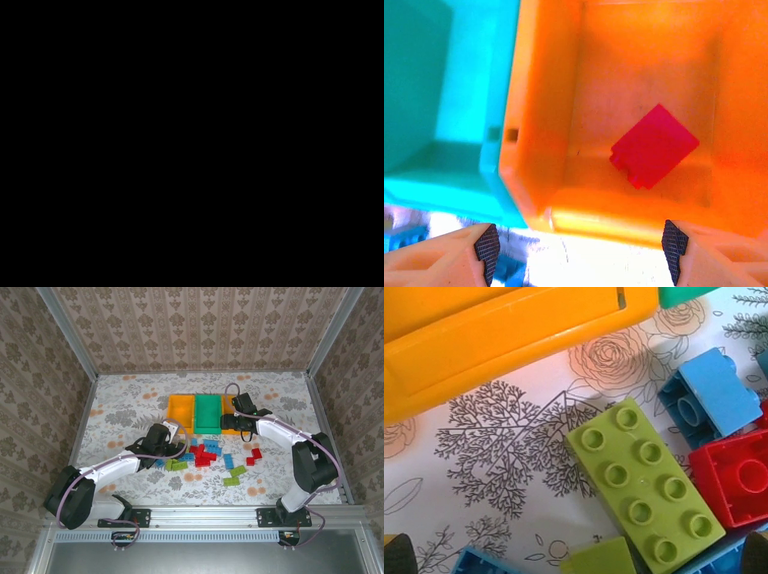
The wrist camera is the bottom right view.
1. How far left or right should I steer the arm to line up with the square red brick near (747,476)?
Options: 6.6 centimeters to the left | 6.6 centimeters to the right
6.6 centimeters to the right
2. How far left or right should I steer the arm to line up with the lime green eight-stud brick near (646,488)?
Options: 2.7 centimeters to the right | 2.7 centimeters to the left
2.7 centimeters to the right
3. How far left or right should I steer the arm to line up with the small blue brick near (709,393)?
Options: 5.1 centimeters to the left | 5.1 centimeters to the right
5.1 centimeters to the right
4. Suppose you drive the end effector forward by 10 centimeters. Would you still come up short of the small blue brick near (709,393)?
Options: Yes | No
No
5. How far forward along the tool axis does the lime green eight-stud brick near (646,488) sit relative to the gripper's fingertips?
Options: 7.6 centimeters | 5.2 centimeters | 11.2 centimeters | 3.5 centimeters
5.2 centimeters
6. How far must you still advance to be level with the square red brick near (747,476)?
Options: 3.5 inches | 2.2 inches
2.2 inches
